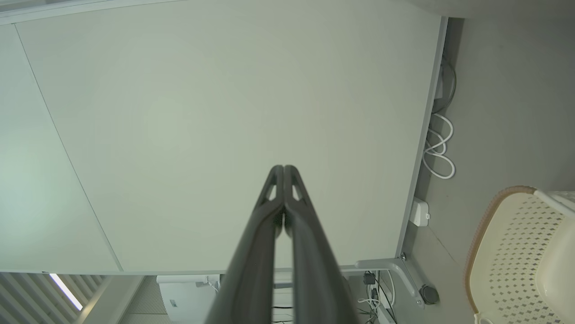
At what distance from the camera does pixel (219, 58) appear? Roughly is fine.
0.58 meters
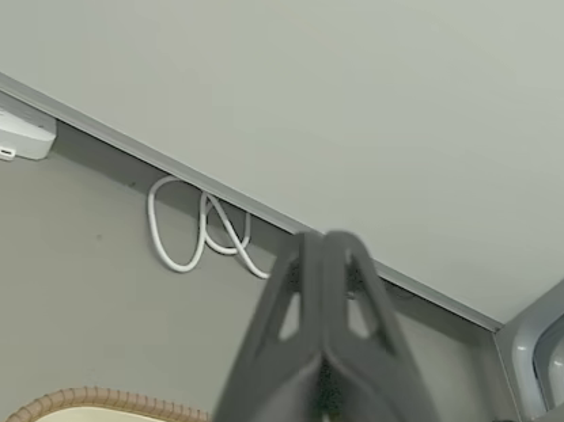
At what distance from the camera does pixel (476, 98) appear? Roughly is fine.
0.69 meters
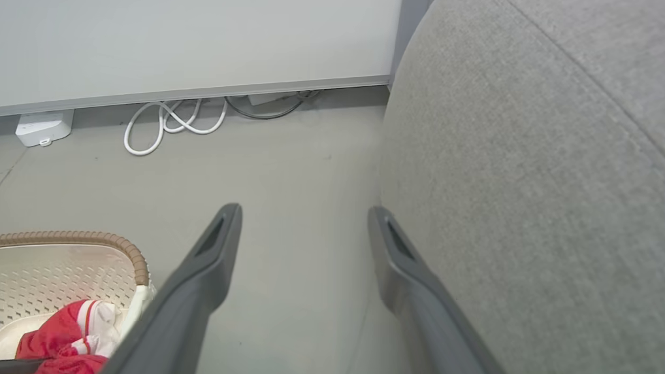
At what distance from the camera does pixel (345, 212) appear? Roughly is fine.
0.50 meters
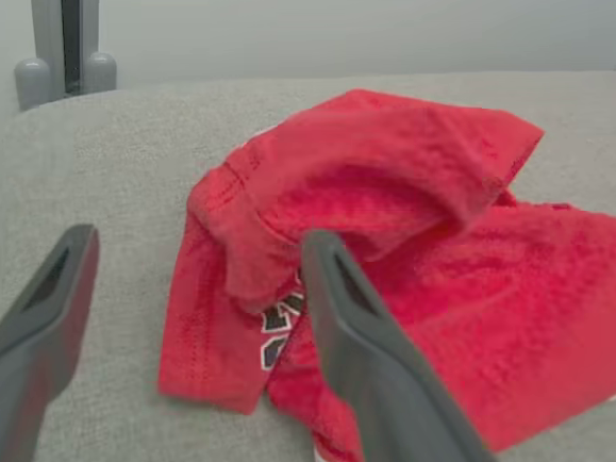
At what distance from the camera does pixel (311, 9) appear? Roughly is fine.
0.68 meters
